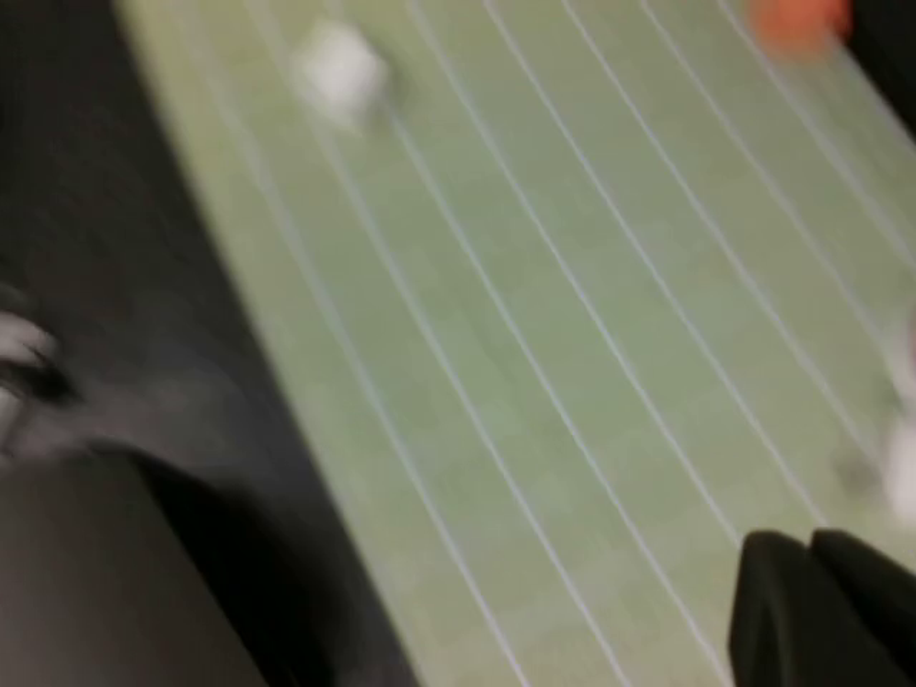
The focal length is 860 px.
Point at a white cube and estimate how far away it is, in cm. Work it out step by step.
Location: (341, 75)
Opposite edges: (316, 108), (367, 40)
Size in pixels = √((367 - 316)² + (108 - 40)²) = 85 px
Actual size ≈ 4.6 cm
Depth = focal length × actual size / size in pixels = 860 × 4.6 / 85 = 46.5 cm
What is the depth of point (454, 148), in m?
0.470
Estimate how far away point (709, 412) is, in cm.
42.7
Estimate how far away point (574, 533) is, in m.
0.410
